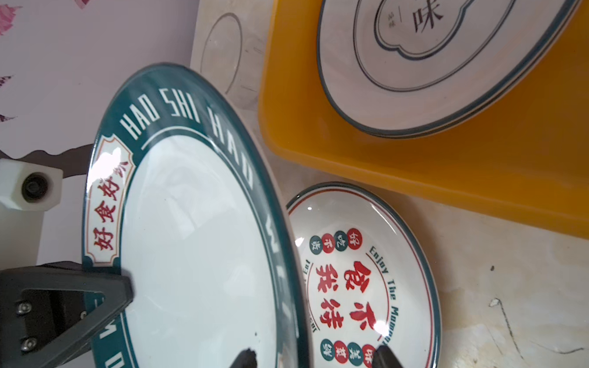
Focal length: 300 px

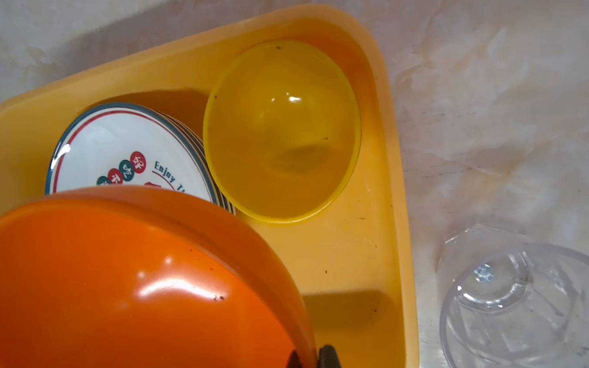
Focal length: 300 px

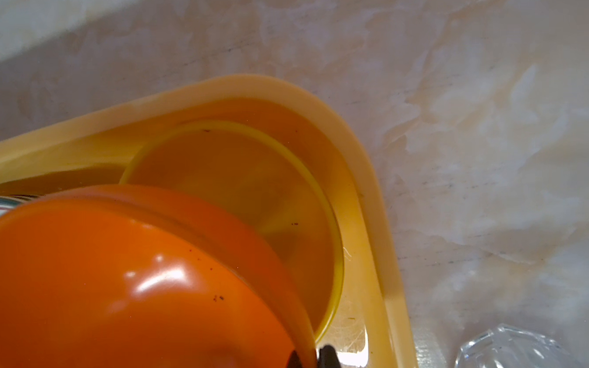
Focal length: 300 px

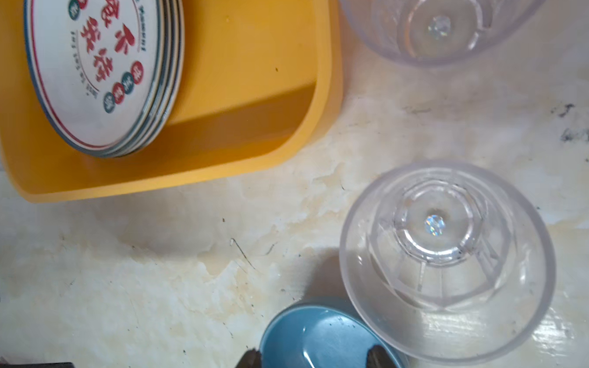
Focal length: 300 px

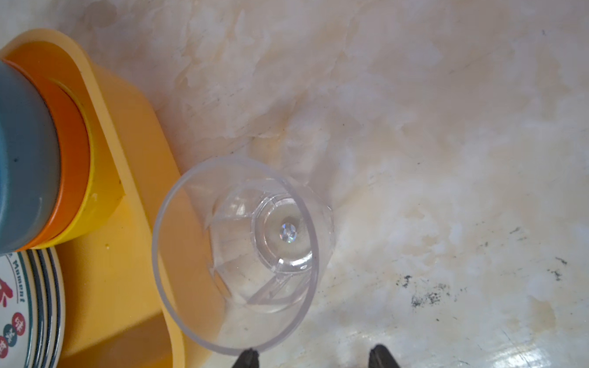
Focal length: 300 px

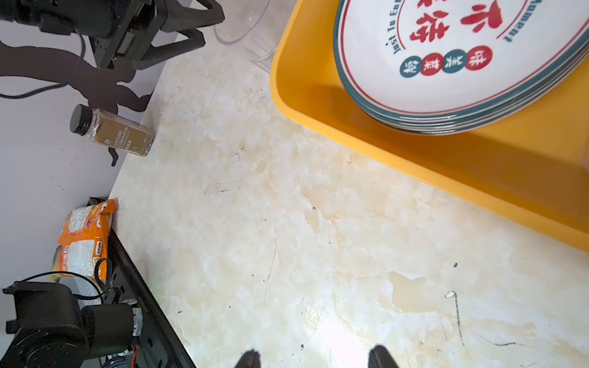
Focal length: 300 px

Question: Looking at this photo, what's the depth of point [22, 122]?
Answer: 53.0 cm.

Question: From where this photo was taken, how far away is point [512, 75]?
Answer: 18.3 cm.

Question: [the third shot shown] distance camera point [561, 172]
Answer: 14.2 cm.

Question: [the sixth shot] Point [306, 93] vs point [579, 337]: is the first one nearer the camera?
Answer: No.

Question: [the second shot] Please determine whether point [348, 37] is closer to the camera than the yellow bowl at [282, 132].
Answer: Yes.

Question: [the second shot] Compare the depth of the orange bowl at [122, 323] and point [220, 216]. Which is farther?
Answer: The orange bowl at [122, 323].

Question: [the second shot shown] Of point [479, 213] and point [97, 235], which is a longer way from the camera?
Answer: Point [479, 213].

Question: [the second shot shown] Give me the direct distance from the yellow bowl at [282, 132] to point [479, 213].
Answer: 16.3 cm.

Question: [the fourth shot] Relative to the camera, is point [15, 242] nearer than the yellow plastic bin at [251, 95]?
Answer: No.

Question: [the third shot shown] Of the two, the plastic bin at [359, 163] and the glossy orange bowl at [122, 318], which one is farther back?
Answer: The glossy orange bowl.

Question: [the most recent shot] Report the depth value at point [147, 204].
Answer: 50.2 cm.

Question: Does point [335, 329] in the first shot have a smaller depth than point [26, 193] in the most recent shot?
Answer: Yes.

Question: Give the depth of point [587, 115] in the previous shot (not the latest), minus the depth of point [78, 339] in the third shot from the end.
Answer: -26.4 cm.

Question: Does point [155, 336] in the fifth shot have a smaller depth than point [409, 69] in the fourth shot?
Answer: No.

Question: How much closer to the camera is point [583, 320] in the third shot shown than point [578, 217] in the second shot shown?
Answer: 4.4 cm.

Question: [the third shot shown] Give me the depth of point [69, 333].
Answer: 11.3 cm.

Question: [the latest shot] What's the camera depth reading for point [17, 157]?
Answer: 54.2 cm.

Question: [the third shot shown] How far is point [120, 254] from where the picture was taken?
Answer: 11.2 cm.

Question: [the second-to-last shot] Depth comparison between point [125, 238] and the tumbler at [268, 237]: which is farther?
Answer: Point [125, 238].

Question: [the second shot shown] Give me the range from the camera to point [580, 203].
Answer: 19.0 cm.

